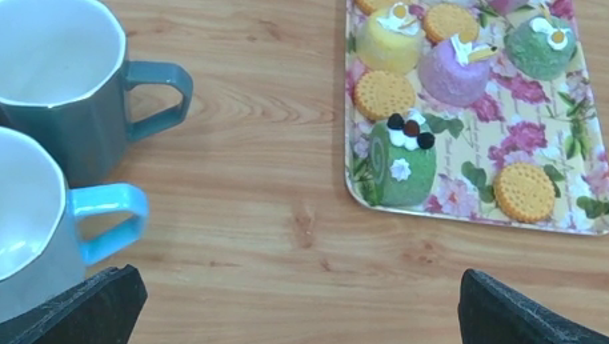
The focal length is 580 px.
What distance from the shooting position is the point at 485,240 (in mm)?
424

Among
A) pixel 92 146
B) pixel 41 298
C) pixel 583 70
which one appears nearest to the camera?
pixel 41 298

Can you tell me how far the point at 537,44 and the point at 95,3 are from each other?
353mm

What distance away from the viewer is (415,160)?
1.276 ft

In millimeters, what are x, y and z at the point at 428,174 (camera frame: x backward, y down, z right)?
(-397, 2, 85)

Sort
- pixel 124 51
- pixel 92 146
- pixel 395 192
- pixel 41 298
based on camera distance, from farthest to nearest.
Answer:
pixel 395 192, pixel 92 146, pixel 124 51, pixel 41 298

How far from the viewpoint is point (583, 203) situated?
45.2 centimetres

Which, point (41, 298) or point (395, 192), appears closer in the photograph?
point (41, 298)

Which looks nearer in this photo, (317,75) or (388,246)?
(388,246)

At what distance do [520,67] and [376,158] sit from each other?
0.190m

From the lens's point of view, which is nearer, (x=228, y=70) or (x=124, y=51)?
(x=124, y=51)

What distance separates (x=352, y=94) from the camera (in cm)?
46.2

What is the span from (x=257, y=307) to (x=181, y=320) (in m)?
0.049

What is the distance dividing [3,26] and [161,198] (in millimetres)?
142

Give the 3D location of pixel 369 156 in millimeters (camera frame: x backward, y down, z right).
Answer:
(-415, -10, 46)

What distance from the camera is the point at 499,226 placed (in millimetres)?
428

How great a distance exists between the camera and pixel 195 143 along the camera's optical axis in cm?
42.3

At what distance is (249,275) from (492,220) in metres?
0.185

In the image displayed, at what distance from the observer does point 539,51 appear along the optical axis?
49.1cm

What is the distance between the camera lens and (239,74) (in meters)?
0.462

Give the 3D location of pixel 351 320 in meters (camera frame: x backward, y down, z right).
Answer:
(-0.376, 0.099, 0.031)

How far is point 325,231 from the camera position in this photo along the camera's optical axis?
0.406 meters

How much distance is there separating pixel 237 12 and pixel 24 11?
0.659ft
